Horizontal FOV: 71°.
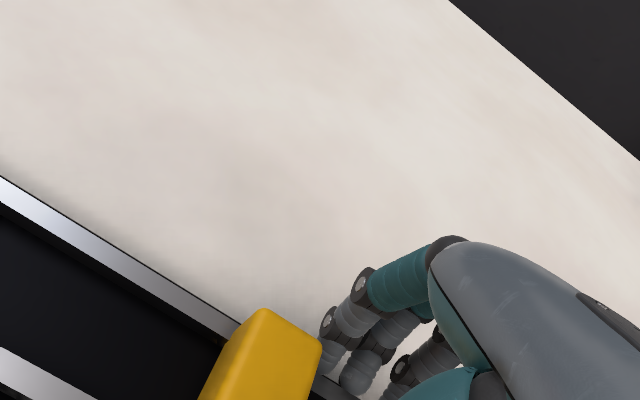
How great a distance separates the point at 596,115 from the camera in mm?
1894

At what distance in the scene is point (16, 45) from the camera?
22.2cm

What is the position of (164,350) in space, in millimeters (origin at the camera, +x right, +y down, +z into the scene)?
(-58, 56, 169)

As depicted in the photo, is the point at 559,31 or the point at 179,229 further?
the point at 559,31

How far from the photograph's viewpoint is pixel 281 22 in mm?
379

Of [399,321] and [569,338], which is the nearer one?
[569,338]

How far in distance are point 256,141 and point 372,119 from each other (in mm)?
127

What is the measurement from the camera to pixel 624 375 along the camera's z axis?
0.075 m

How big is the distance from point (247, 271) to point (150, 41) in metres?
0.159

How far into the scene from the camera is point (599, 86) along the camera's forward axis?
1821 mm

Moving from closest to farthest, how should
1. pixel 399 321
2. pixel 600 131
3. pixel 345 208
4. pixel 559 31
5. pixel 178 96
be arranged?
pixel 399 321 → pixel 178 96 → pixel 345 208 → pixel 600 131 → pixel 559 31

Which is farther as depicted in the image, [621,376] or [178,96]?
[178,96]

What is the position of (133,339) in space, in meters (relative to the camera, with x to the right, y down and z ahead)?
(-0.068, 0.051, 0.166)

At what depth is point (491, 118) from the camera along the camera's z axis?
51.6 centimetres

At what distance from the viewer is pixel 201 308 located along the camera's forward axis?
17.8 centimetres

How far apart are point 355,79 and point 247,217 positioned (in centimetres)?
20.3

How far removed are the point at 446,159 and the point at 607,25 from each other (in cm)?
171.7

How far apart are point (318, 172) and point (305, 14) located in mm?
194

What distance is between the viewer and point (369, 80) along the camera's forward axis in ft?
1.332

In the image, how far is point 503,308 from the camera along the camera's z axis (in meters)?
0.098

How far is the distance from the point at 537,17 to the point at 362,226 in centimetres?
180.2

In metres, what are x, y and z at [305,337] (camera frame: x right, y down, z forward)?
(-0.005, 0.051, 0.168)

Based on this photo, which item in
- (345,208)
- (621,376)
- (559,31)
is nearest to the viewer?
(621,376)
